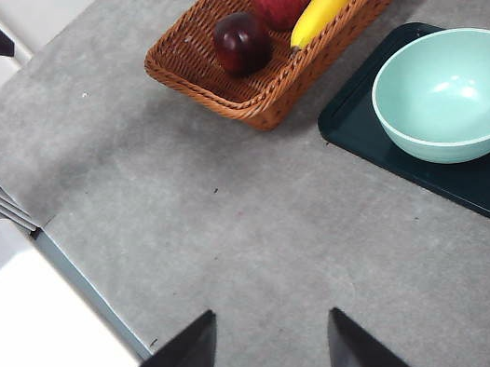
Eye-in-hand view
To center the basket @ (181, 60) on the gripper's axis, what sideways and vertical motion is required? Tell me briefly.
Go 10.4 cm to the left and 7.1 cm up.

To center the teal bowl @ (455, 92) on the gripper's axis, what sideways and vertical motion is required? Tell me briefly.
Go 16.6 cm to the right and 4.4 cm up.

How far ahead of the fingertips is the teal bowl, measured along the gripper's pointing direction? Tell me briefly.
Still 29.1 cm.

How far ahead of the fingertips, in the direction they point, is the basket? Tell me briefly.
42.5 cm along the approach axis.

